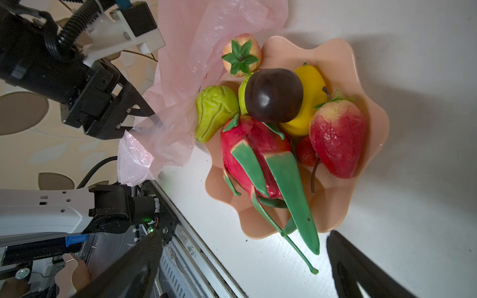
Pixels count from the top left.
From the wrist camera's view, which side of the yellow fruit at pixel x=309, y=85 faces toward the gripper: right or left?
=> Left
Suppose the image is rotated 180 degrees. Which of the dragon fruit at pixel x=247, y=144 or the dark purple ball would end up nearer the top edge?
=> The dragon fruit
